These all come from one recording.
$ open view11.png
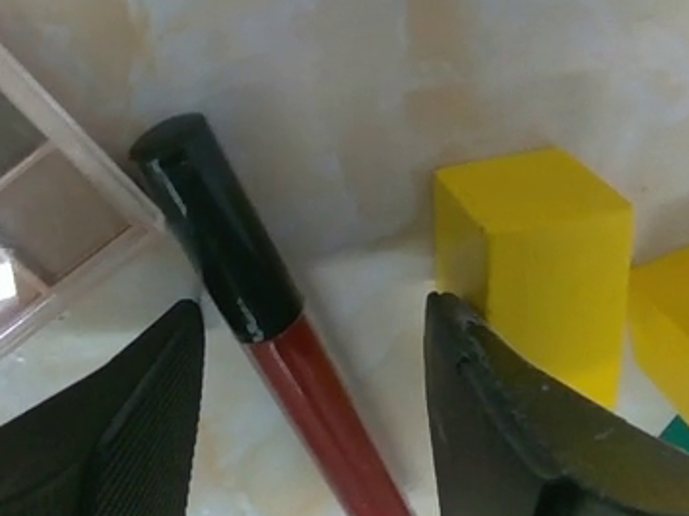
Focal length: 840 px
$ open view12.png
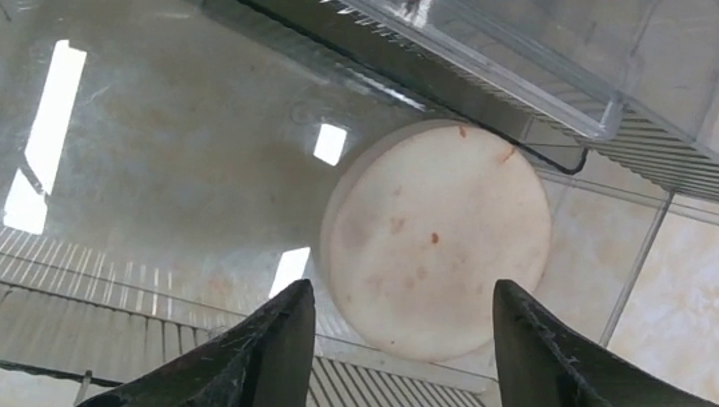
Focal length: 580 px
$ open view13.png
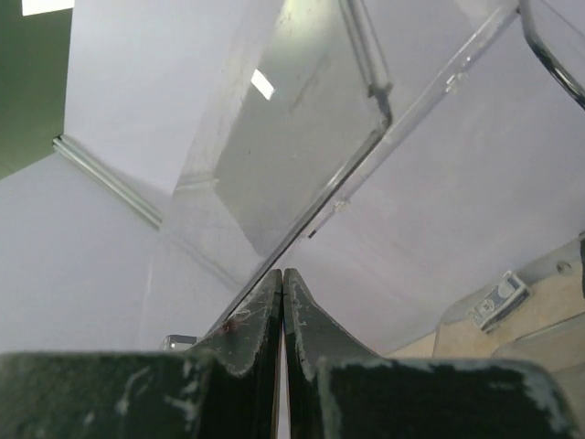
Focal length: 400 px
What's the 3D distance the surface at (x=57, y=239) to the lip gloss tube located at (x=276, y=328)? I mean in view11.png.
They're about 3.9 centimeters apart.
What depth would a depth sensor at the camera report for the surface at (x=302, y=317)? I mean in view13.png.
Roughly 9.6 centimeters from the viewpoint.
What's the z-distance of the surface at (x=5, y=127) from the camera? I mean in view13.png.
Roughly 196.2 centimeters.
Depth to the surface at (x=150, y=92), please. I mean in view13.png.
78.9 centimeters, roughly.
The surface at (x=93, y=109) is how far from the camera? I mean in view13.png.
It's roughly 89.7 centimeters from the lens.
